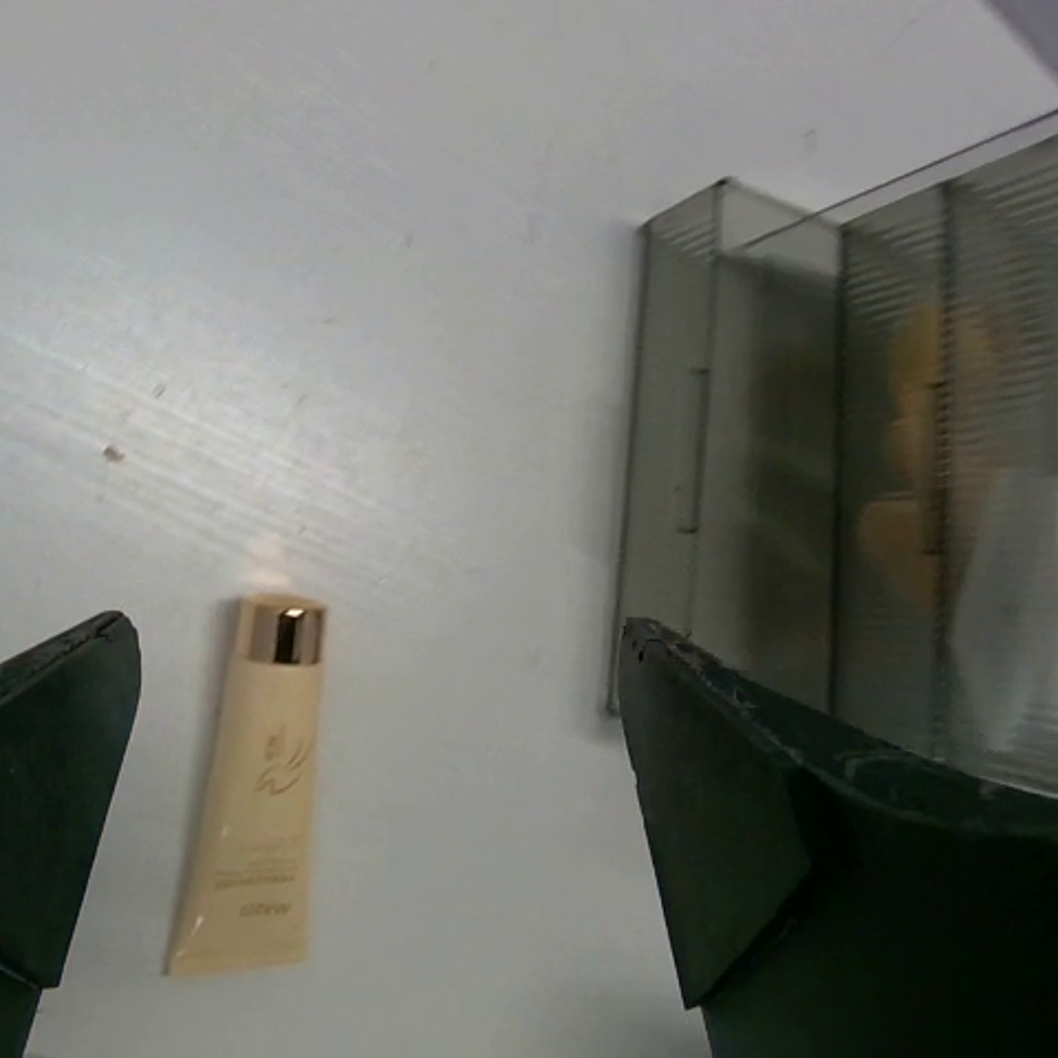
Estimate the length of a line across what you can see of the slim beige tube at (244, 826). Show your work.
True size ≈ 14.3 cm
Opposite edges: (237, 967), (257, 595)
Size in pixels = sqrt((257 - 237)^2 + (967 - 595)^2) = 373 px
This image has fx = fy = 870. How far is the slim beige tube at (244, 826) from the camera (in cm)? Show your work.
Depth = focal length * true size / size in pixels = 870 * 14.3 / 373 = 33.4 cm
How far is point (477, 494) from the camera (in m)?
0.38
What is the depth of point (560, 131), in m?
0.40
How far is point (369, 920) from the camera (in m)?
0.35
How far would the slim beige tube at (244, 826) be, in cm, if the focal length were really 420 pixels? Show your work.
Depth = focal length * true size / size in pixels = 420 * 14.3 / 373 = 16.1 cm
